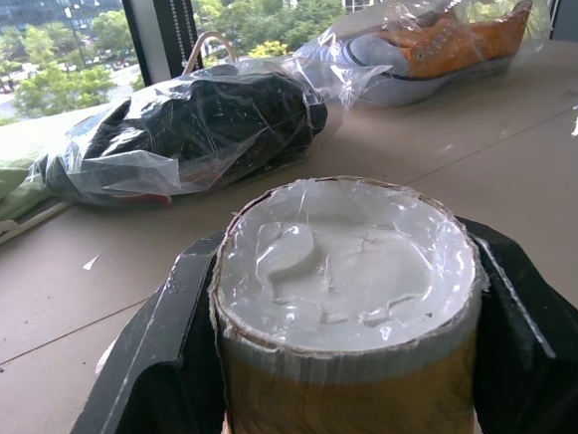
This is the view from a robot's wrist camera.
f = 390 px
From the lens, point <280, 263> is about 7.1cm away.
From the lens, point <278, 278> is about 6.9cm away.
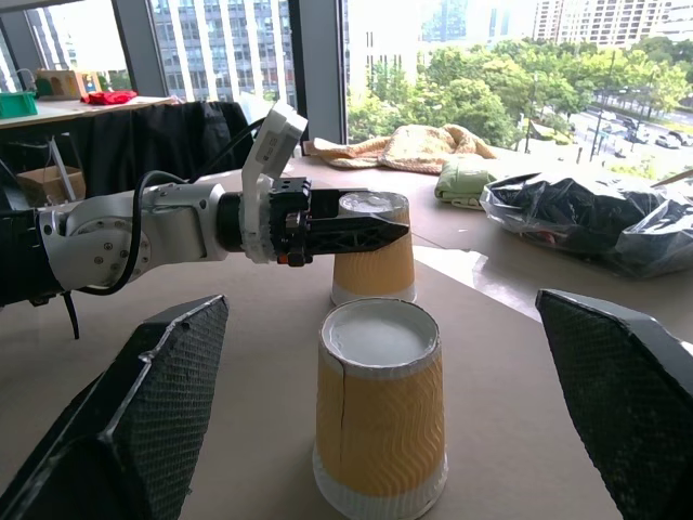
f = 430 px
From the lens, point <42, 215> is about 29.1cm away.
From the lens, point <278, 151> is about 30.1cm away.
